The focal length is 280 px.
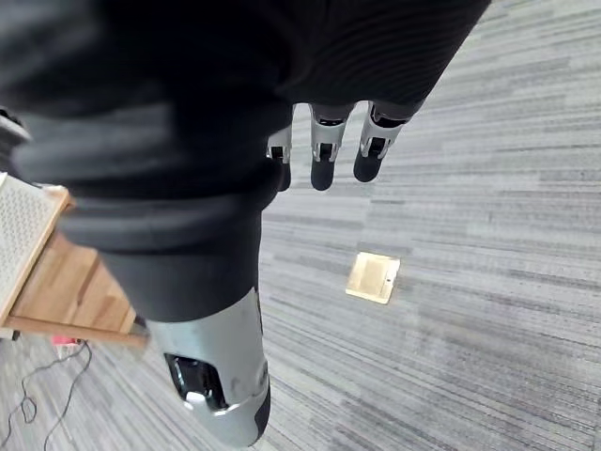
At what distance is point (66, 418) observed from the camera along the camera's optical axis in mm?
1259

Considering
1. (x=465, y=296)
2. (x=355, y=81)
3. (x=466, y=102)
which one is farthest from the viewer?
(x=466, y=102)

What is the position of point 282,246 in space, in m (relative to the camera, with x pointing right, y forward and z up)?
(-0.034, 0.913, -0.035)

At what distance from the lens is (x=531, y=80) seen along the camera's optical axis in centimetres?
65.7

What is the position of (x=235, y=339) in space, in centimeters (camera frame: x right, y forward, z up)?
(-1.3, 6.3, -2.3)

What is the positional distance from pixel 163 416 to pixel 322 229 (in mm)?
783

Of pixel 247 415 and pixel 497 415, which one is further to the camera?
pixel 497 415

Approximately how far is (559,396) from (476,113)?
0.62 metres

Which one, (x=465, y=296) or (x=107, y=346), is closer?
(x=465, y=296)

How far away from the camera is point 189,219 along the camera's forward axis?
0.166ft

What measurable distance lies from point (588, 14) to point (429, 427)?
98.9 centimetres

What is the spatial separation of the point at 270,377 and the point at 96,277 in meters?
0.67

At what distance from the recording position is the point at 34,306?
827 mm

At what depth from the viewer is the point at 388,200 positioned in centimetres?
75.0

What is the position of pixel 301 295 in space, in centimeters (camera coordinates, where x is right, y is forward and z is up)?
(2.6, 79.2, -16.7)

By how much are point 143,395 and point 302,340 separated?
69.3 cm

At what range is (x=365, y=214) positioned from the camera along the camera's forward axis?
77.4cm

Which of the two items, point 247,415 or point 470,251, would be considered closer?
point 247,415

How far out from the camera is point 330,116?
0.13 meters

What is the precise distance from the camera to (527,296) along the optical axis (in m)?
0.52

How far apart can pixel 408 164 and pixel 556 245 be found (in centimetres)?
36.0

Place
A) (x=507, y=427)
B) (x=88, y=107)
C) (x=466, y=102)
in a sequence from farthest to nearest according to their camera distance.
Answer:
(x=466, y=102)
(x=507, y=427)
(x=88, y=107)

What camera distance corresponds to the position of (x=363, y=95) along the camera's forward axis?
69 mm
